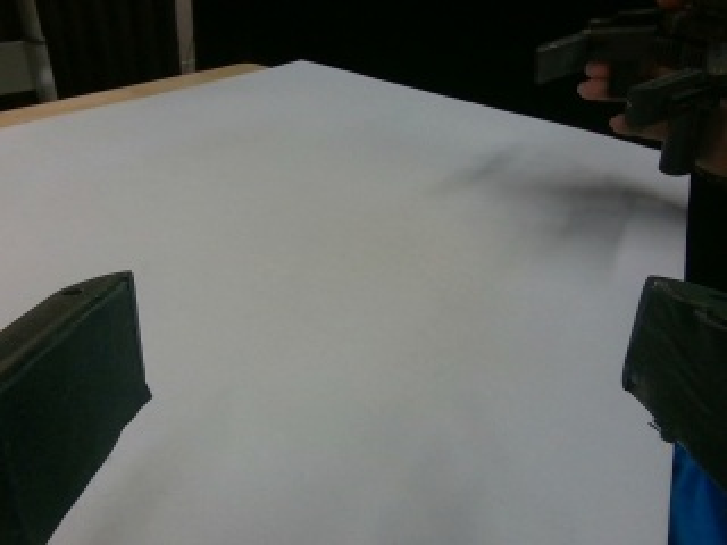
Q: Compute the depth of the spot at pixel (164, 275) in camera coordinates. Give it in centimeters.
A: From the lens, the spot at pixel (164, 275) is about 26.2 cm away.
Q: Give me the depth of the spot at pixel (291, 119). Give it in centimeters.
A: The camera's distance to the spot at pixel (291, 119) comes out to 48.8 cm.
Q: Which lies at the greater depth: the spot at pixel (21, 244) or the spot at pixel (23, 98)?
A: Seen from the camera, of the spot at pixel (21, 244) and the spot at pixel (23, 98) the further one is the spot at pixel (23, 98).
Q: Nearer to camera: the spot at pixel (212, 437), or the spot at pixel (591, 51)?
A: Of the spot at pixel (212, 437) and the spot at pixel (591, 51), nearest the camera position is the spot at pixel (212, 437).
Q: Distance of the spot at pixel (330, 153) from the lens? Give it in centimeters.
A: Relative to the camera, the spot at pixel (330, 153) sits at a depth of 43.0 cm.
Q: How far is it from the spot at pixel (591, 51) over to the spot at pixel (164, 275)? Give it in centimeters.
A: The direct distance between the spot at pixel (591, 51) and the spot at pixel (164, 275) works out to 33.4 cm.
Q: What's the 3D distance the spot at pixel (291, 119) to the spot at pixel (212, 437)? Give it in centimeters.
A: Measured in 3D, the distance from the spot at pixel (291, 119) to the spot at pixel (212, 437) is 37.2 cm.
